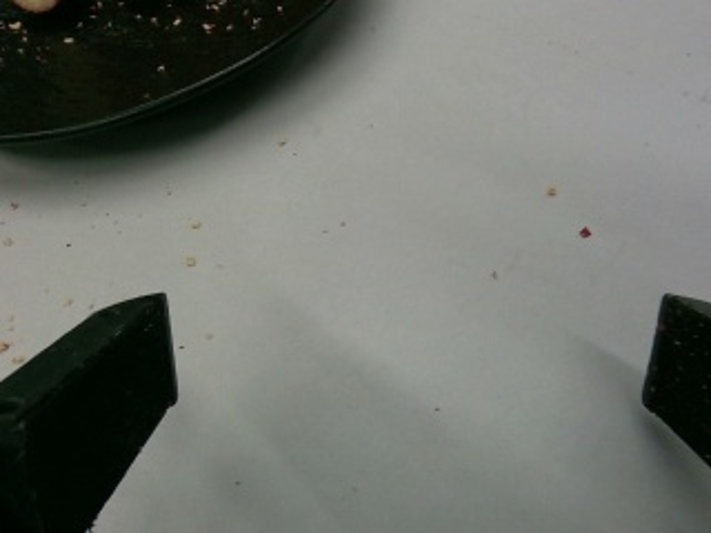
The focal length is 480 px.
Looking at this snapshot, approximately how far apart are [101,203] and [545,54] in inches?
6.15

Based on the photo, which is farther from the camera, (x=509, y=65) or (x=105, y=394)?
(x=509, y=65)

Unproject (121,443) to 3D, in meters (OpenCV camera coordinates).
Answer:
(-0.034, 0.026, 0.071)

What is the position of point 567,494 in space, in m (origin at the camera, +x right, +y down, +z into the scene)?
(0.041, 0.044, 0.092)

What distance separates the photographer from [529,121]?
147 mm

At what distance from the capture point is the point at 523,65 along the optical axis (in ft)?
0.529

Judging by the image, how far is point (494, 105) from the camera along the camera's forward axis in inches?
6.03

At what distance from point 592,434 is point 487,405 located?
0.021m

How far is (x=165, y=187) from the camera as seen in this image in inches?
6.17

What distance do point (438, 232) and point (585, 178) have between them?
0.044 meters

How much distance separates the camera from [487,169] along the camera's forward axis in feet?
0.456

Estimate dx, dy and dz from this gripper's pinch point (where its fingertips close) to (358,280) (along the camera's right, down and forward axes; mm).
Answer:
(-10, -3, 14)

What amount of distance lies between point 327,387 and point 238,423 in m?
0.022

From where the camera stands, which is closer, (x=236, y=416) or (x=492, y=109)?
(x=236, y=416)

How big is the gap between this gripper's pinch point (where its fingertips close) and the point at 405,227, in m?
0.027

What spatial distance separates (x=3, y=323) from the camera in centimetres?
13.7

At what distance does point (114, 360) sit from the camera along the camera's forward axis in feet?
0.229

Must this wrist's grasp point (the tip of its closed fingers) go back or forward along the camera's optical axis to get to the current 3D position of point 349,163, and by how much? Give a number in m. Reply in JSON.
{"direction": "forward", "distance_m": 0.037}

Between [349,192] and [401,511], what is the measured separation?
86mm

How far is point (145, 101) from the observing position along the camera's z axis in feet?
0.481

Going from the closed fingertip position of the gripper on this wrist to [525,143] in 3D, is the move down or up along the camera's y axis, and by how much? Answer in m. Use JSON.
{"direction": "up", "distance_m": 0.043}

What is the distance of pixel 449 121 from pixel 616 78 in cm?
5.5

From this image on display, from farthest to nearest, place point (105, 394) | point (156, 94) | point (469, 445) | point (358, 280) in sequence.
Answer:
1. point (156, 94)
2. point (358, 280)
3. point (469, 445)
4. point (105, 394)

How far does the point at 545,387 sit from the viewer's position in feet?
0.341

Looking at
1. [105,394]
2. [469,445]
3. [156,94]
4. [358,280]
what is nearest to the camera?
[105,394]

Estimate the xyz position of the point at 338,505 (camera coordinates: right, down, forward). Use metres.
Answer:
(-0.003, 0.049, 0.098)
